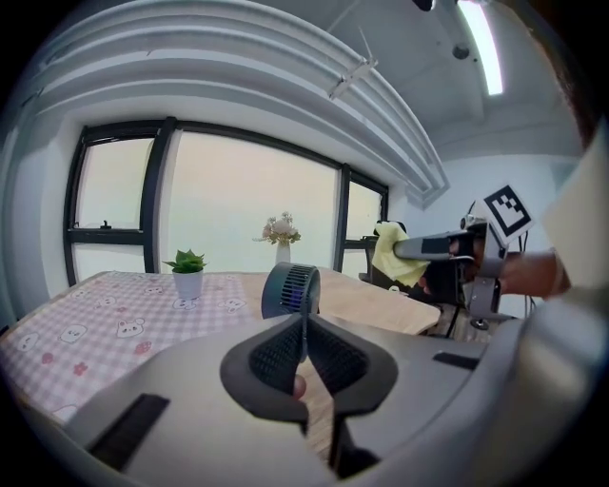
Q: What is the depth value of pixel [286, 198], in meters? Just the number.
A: 1.27
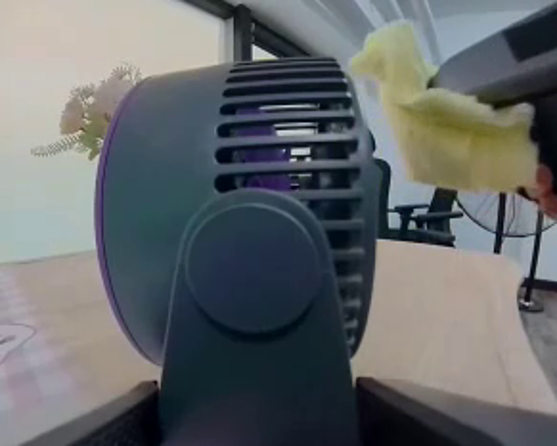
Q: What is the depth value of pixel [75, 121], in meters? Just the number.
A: 0.37
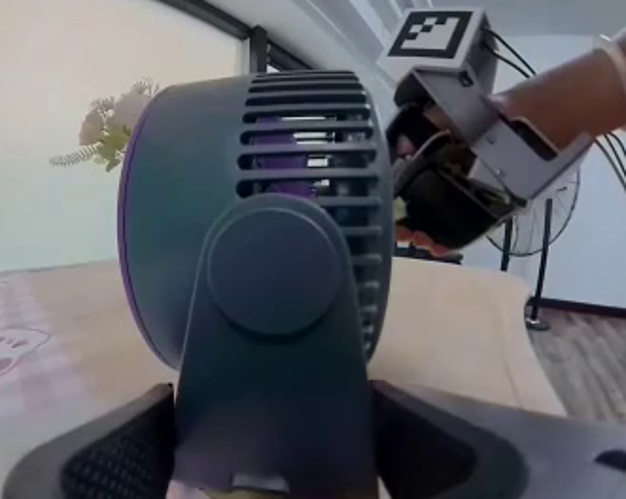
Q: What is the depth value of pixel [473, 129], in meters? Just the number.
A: 0.16
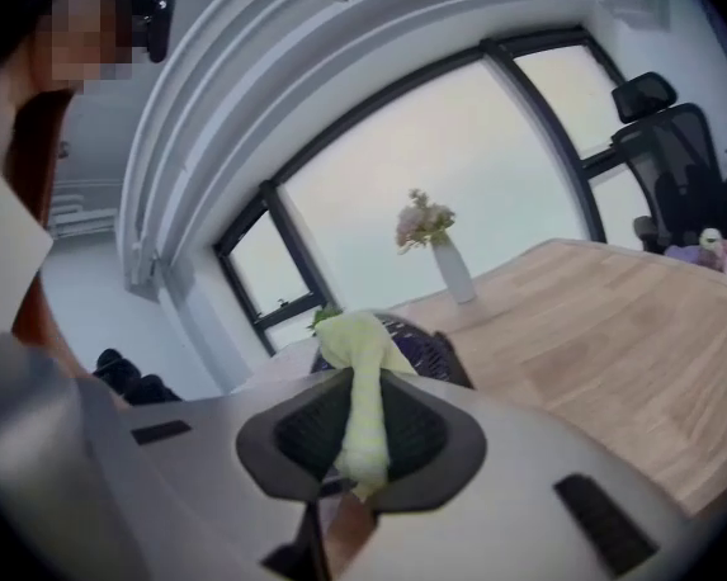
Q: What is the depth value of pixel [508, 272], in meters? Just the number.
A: 0.50
